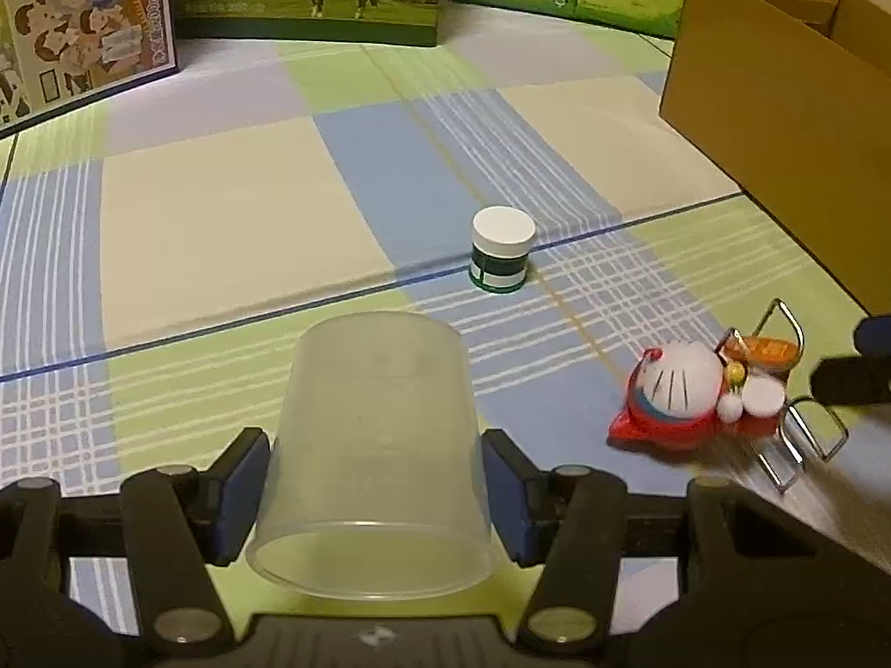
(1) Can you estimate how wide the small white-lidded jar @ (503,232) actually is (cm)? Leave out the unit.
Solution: 2.7
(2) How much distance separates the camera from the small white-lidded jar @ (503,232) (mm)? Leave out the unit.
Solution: 303
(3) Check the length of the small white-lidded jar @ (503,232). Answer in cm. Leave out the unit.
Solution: 4.3
